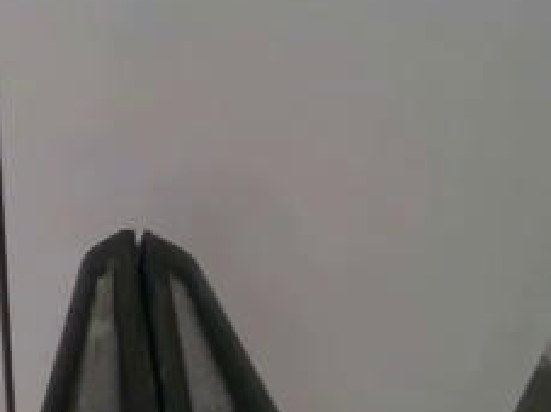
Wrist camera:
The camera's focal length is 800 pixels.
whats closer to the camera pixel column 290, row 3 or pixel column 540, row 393 pixel column 290, row 3
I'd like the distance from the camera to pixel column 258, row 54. 30.1 cm
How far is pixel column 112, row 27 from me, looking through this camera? 28.1 cm
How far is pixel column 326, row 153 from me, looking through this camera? 33.1 cm
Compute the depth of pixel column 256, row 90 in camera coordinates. 30.8 cm
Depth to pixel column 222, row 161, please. 32.0 cm
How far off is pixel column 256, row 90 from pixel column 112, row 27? 5.9 cm
